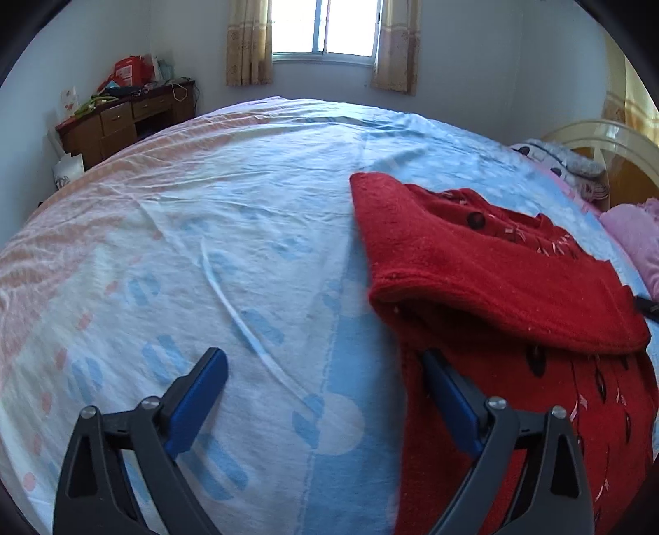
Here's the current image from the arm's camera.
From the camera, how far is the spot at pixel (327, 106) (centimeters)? Estimated at 79.9 cm.
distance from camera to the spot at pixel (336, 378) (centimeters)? About 10.9 cm from the camera.
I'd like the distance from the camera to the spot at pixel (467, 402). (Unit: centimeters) That's 6.9 cm.
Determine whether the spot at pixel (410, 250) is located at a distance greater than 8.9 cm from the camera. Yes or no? yes
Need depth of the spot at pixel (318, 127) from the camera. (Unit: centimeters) 46.6 cm.
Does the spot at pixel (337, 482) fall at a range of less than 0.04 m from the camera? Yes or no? no
